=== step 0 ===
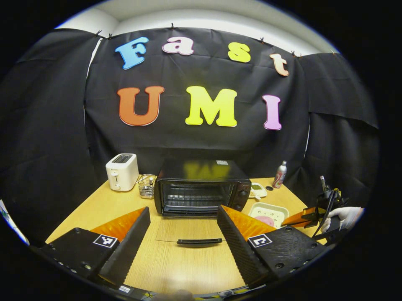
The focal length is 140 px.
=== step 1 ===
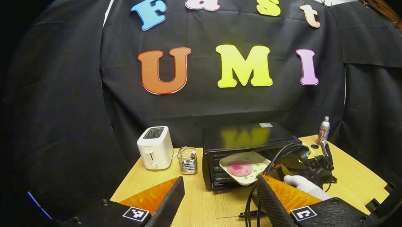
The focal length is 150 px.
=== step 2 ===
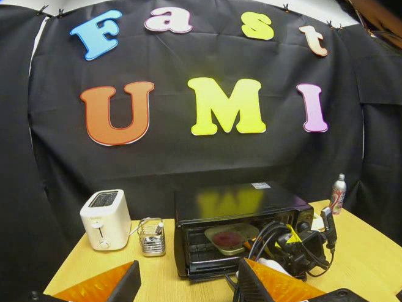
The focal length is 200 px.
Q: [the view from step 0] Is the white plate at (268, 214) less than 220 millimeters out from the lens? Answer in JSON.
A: {"value": false}
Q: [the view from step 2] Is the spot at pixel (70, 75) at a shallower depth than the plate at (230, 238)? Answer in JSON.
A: {"value": false}
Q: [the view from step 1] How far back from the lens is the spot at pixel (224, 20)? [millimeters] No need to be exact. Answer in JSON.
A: {"value_mm": 717}
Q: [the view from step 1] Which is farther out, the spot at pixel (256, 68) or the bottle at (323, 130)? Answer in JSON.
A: {"value": "spot at pixel (256, 68)"}
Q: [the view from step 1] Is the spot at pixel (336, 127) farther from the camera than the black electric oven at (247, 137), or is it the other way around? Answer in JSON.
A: {"value": "spot at pixel (336, 127)"}
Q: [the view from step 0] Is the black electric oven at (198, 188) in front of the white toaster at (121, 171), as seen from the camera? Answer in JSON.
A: {"value": false}
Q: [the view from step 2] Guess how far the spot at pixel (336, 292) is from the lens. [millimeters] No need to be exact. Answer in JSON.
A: {"value_mm": 56}
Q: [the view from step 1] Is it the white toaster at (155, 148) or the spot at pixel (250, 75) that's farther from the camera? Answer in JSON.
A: {"value": "spot at pixel (250, 75)"}
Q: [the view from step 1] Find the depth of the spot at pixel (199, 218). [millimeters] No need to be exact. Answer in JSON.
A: {"value_mm": 326}
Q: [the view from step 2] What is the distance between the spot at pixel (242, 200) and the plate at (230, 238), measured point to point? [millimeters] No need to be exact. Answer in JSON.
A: {"value_mm": 130}
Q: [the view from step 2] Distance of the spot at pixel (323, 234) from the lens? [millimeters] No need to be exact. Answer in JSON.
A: {"value_mm": 272}
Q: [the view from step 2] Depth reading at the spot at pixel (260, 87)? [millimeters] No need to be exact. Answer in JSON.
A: {"value_mm": 855}
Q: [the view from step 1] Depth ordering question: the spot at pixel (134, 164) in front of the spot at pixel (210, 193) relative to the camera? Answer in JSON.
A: {"value": false}
